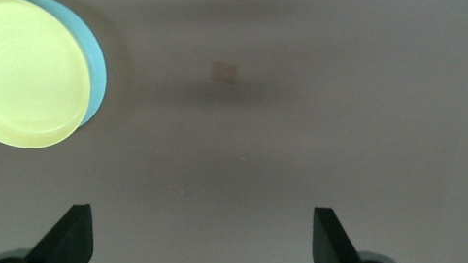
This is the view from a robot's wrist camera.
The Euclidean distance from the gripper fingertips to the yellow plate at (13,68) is 39 centimetres.
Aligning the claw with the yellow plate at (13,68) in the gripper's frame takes 25 centimetres to the left and 4 centimetres up.
